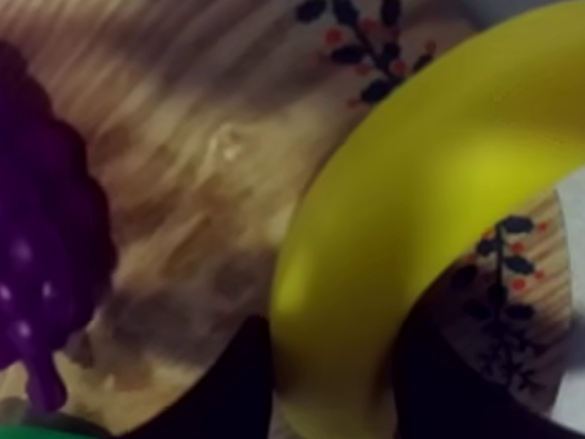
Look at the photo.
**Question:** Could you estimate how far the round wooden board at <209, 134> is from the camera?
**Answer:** Roughly 14.3 cm

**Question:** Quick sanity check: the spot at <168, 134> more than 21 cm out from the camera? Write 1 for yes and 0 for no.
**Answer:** 0

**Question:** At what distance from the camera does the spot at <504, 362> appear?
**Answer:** Roughly 15.1 cm

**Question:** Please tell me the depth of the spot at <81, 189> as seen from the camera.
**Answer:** Roughly 14.5 cm

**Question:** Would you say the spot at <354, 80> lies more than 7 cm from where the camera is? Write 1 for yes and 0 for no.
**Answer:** 1

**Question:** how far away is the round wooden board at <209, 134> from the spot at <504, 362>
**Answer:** Roughly 11.1 cm

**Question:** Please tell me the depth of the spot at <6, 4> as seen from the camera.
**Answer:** Roughly 13.7 cm

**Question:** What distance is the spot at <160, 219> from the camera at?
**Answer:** Roughly 15.8 cm

